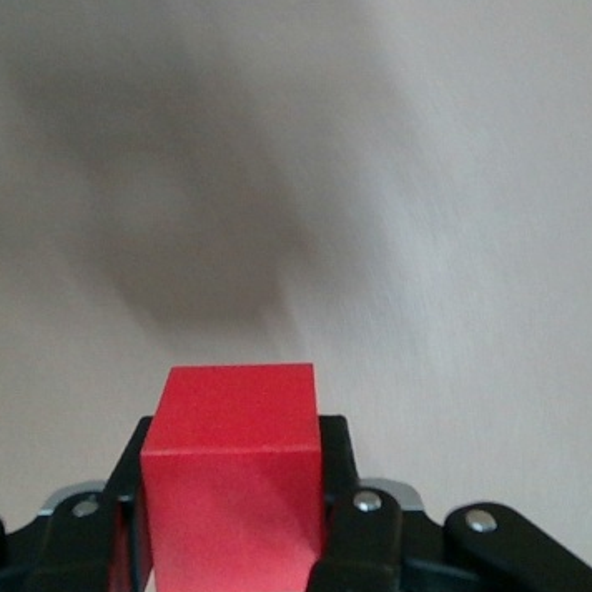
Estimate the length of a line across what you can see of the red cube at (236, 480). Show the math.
Physical size ≈ 3.4 cm
Opposite edges: (142, 483), (322, 478)
Size in pixels = sqrt((322 - 142)^2 + (483 - 478)^2) = 180 px
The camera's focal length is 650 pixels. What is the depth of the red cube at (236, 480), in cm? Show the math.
Depth = focal length * physical size / size in pixels = 650 * 3.4 / 180 = 12.3 cm
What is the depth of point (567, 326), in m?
0.212
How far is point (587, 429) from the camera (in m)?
0.217
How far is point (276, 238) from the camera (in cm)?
20.8
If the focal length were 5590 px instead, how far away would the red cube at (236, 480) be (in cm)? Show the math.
Depth = focal length * physical size / size in pixels = 5590 * 3.4 / 180 = 105.6 cm
